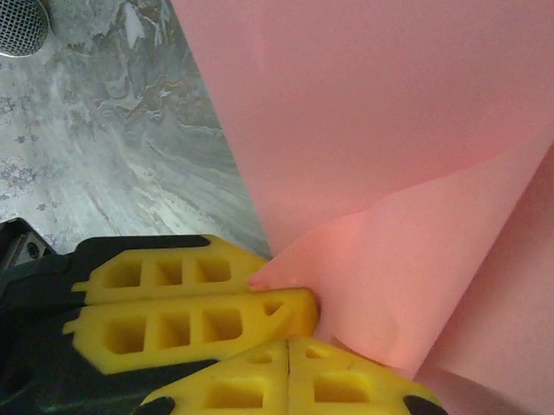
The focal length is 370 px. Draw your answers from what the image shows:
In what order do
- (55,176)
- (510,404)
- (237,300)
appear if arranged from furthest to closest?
1. (55,176)
2. (237,300)
3. (510,404)

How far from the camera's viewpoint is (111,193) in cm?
28.2

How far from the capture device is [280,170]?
0.371 feet

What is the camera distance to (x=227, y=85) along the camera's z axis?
0.406 feet

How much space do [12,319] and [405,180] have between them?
4.07 inches

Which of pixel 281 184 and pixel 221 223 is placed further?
pixel 221 223

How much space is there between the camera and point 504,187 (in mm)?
62

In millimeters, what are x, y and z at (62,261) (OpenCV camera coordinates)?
(-62, 16, 108)

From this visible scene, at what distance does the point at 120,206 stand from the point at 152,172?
3.40 inches

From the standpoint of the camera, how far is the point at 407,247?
0.08 metres

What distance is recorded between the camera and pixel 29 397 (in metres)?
0.08

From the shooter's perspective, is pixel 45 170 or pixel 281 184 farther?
pixel 45 170

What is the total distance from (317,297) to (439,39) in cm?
7.0

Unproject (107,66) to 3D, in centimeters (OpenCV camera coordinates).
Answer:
(-9.6, -8.0, 21.3)

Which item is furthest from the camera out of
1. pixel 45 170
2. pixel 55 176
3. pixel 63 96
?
pixel 45 170

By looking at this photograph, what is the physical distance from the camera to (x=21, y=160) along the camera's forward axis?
2.032 ft

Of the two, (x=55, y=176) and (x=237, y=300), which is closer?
(x=237, y=300)

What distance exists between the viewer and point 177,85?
0.15 m

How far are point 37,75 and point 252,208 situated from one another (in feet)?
1.27

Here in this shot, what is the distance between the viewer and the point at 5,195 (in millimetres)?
607

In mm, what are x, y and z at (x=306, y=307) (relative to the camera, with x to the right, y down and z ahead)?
(8, 28, 103)

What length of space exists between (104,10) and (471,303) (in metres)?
0.21
